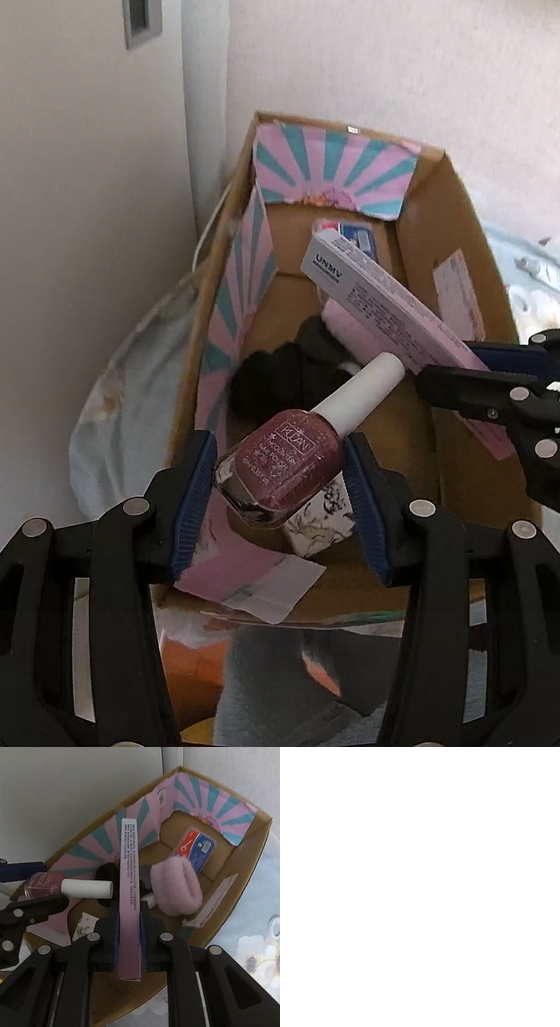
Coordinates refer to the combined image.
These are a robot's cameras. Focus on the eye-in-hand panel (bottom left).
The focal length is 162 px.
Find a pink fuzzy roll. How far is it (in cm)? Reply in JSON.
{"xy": [176, 888], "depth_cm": 16.3}
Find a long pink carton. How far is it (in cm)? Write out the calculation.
Location: (130, 896)
Edges: (119, 899), (139, 899)
Size in the image = 139 - 119 = 20 px
Real size ~ 1.3 cm
Distance = focal length * real size / size in the image = 162 * 1.3 / 20 = 10.5 cm
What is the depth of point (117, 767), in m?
0.222
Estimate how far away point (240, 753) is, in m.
0.160
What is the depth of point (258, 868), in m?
0.205
